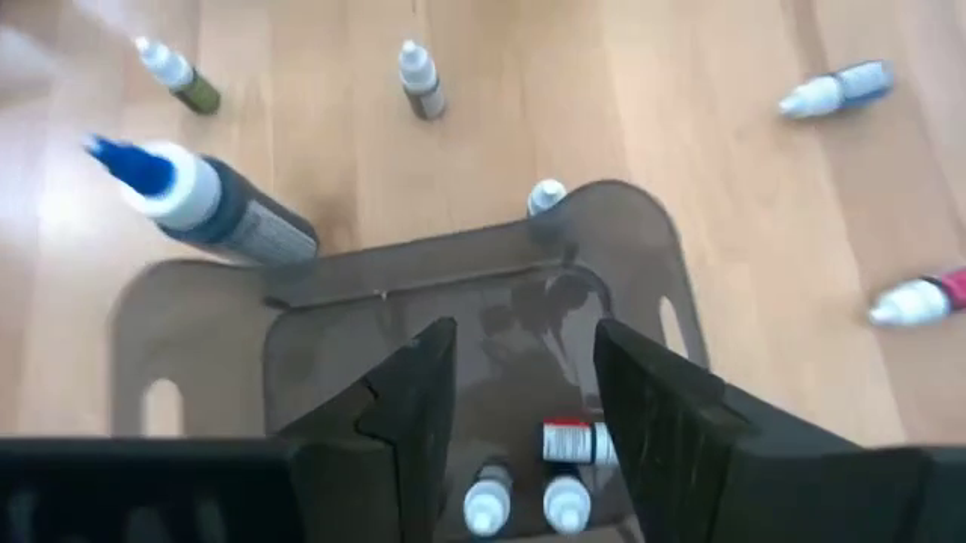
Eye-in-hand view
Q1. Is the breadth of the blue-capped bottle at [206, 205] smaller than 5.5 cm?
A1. yep

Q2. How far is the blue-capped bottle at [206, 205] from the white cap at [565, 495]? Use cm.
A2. 16.8 cm

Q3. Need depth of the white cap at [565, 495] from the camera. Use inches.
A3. 7.1 in

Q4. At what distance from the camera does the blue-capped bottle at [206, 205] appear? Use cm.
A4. 17.3 cm

